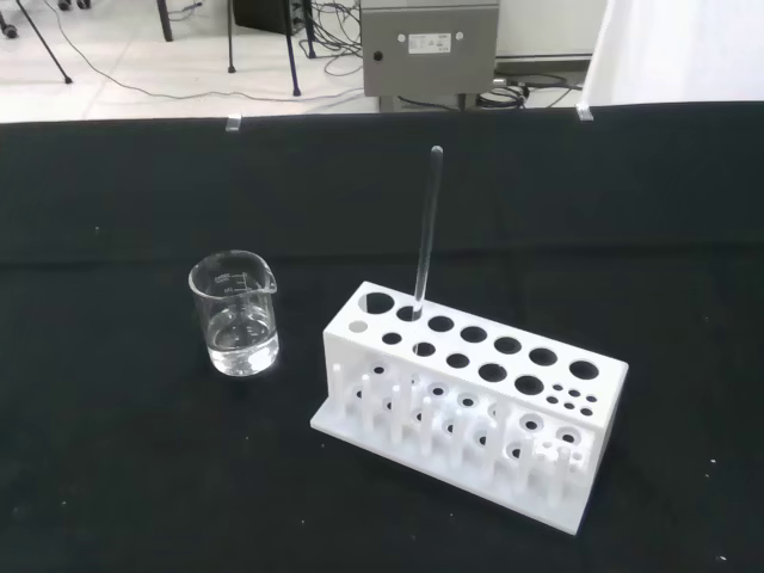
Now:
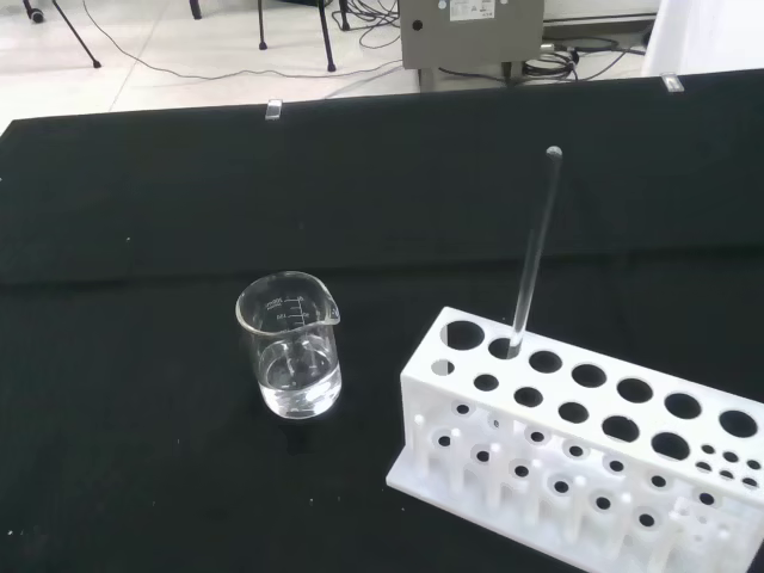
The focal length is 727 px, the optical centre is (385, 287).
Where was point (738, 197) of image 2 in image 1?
[625, 208]
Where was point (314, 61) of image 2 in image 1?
[280, 85]
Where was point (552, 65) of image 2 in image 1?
[504, 98]
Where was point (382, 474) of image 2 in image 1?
[307, 418]
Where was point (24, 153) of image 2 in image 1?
[4, 153]
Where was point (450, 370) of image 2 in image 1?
[364, 329]
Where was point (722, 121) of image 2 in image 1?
[621, 146]
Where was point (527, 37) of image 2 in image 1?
[479, 71]
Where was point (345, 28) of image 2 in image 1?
[311, 56]
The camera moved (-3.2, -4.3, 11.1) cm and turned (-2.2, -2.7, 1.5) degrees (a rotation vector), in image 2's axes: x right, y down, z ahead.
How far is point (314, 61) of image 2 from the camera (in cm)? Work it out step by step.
Same point in image 1: (280, 85)
Lens distortion: small
Corrected for the turn = (280, 85) rotated by (2.2, 2.7, -1.5) degrees = (308, 58)
Disparity in x = 308 − 314 = -6 px, too small to triangulate
Depth by eye ≈ 267.1 cm
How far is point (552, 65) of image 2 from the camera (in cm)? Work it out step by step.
Same point in image 1: (504, 98)
Lens distortion: small
Corrected for the turn = (504, 98) rotated by (2.2, 2.7, -1.5) degrees = (536, 62)
Disparity in x = 536 − 552 = -16 px
Pixels from centre = 536 − 385 = 151 px
Depth = (focal length × move right − pixels from centre × move ahead) ÷ disparity = (727 × (-3.2) − 151 × 11.1) ÷ (-16) = (-2326.4 − 1676.1) ÷ (-16) = -4002.5 ÷ (-16) = 250.2 cm
